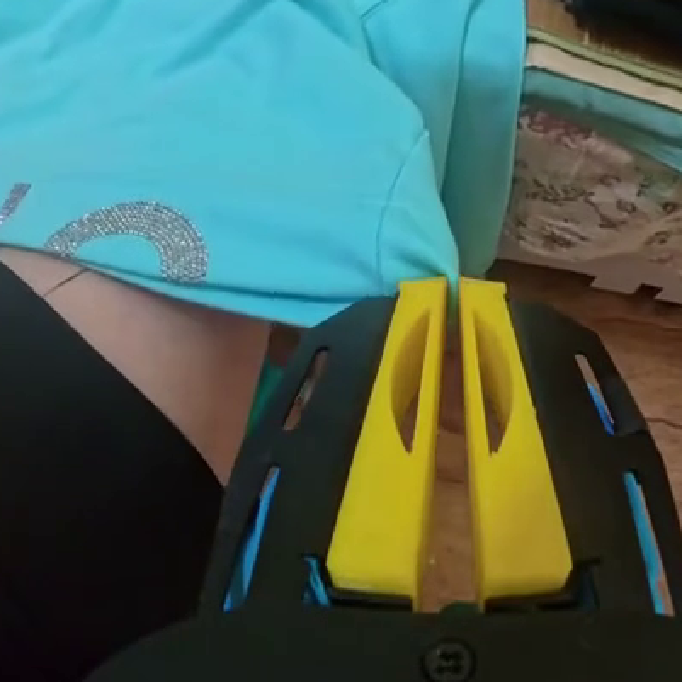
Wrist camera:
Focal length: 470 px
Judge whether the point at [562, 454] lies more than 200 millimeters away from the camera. no
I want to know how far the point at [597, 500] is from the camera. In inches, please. roughly 2.5 inches
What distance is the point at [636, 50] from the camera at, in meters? roughly 0.285 meters
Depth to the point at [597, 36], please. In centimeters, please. roughly 29.3 centimeters
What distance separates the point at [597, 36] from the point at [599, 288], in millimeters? roughly 598 millimeters
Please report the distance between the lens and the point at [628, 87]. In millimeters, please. roughly 289 millimeters
